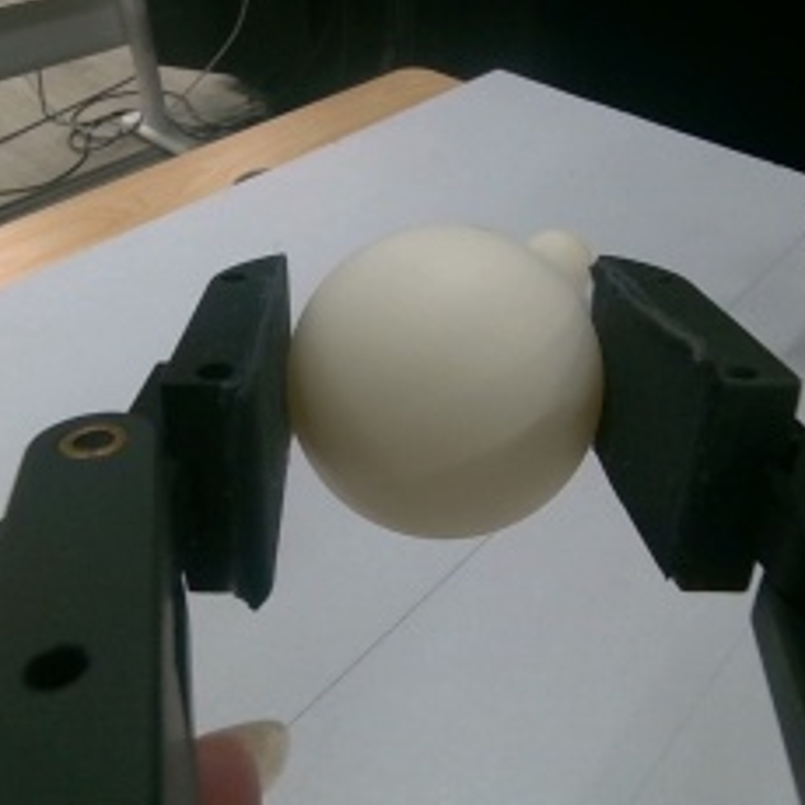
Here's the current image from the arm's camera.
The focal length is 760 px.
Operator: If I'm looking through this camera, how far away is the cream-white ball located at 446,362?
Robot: 9.9 centimetres
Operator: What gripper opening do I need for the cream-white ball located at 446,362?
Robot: 4.3 centimetres
